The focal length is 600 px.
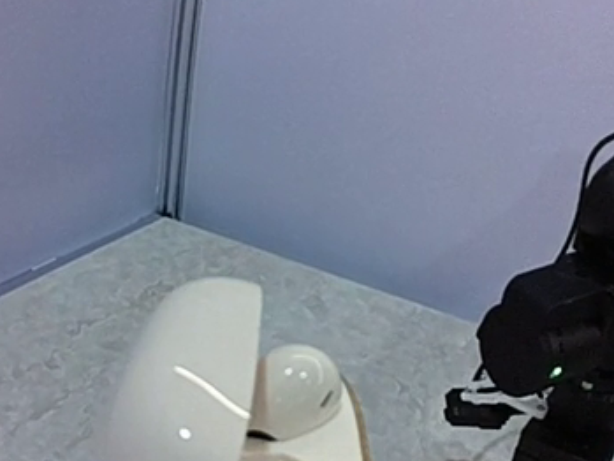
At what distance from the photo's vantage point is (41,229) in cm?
73.1

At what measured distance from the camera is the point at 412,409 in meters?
0.580

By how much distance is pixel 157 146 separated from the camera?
921mm

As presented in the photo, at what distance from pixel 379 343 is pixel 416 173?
25.3 cm

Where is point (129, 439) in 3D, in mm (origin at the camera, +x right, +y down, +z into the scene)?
(-20, 23, 62)

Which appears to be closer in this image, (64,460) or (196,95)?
(64,460)

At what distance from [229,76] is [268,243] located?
26.7 centimetres

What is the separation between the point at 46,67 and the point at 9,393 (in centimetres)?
38.6

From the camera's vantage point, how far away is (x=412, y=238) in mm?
840

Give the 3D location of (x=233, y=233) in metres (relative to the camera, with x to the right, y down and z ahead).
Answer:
(-0.120, 0.004, 0.967)

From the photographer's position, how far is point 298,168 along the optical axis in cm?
88.2

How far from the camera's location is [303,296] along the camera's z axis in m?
0.760

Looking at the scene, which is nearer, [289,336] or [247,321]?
[247,321]

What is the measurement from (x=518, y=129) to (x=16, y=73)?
62.0cm

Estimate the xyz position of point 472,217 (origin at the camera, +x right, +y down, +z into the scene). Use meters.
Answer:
(0.225, -0.018, 0.795)

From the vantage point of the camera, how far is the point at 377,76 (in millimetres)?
794

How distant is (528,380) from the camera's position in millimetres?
318

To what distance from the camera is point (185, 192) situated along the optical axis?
38.90 inches

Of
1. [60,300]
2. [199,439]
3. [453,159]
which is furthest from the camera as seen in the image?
[453,159]

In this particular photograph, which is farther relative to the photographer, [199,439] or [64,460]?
[64,460]

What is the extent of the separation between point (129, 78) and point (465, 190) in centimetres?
49.4

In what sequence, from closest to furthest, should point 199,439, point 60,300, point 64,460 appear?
point 199,439 → point 64,460 → point 60,300

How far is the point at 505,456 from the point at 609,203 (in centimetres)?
30.4
